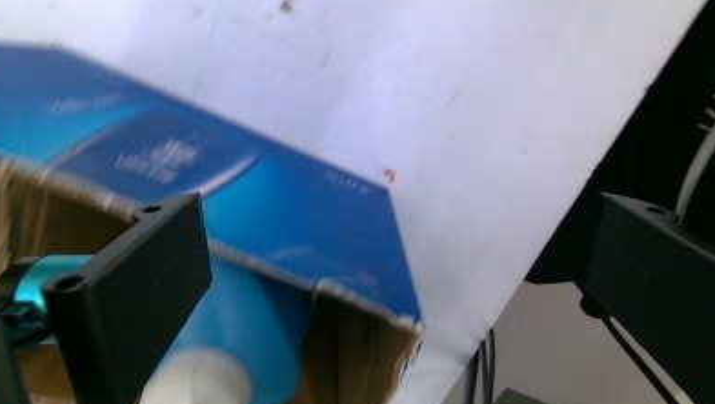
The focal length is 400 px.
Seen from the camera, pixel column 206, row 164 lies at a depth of 188 mm.
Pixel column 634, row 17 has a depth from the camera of 268 mm.
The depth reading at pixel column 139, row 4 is 253 mm.
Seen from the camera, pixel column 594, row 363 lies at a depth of 1274 mm.
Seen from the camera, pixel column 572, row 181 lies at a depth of 309 mm.
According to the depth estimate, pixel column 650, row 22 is 270 mm from the camera.
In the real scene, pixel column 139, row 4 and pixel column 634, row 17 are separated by 334 mm, point to point.
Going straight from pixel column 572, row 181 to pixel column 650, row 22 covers 120 mm.
